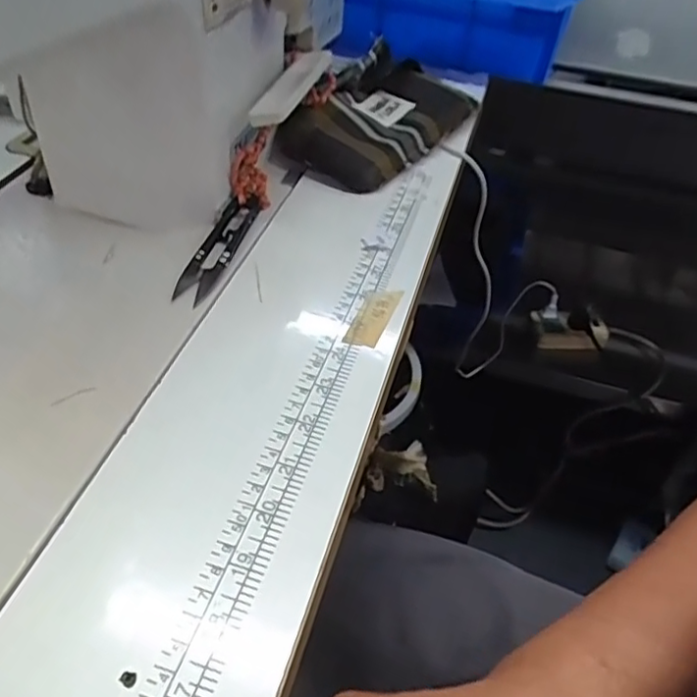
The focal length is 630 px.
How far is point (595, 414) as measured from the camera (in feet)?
3.43

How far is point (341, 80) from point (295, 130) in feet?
0.23

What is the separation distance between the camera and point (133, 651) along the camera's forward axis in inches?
8.74

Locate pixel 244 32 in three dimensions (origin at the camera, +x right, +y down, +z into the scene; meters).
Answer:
(-0.061, -0.187, 0.372)

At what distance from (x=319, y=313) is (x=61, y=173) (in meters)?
0.19

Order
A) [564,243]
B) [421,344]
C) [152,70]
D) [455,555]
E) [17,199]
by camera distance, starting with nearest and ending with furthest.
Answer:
[152,70]
[17,199]
[455,555]
[421,344]
[564,243]

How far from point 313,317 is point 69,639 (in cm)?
19.4

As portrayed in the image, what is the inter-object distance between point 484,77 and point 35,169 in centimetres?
41.4

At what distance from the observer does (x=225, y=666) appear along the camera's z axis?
0.22m

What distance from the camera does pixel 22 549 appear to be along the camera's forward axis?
246 mm

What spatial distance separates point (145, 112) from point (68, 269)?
101 mm

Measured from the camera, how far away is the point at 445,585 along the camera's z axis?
0.43m

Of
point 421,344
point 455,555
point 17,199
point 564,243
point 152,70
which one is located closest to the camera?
point 152,70

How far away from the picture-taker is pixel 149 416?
294 mm

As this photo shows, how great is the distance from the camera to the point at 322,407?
30.6cm

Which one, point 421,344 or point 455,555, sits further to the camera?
point 421,344

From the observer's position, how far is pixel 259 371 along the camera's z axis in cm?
32.0

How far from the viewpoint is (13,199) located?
40.9cm

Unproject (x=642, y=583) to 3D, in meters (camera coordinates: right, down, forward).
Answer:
(0.133, 0.106, 0.284)

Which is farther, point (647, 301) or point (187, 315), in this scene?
point (647, 301)

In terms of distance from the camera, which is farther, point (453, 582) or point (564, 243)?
point (564, 243)

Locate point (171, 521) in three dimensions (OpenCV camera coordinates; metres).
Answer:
(-0.073, 0.071, 0.258)

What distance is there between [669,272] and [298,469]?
1.20 meters
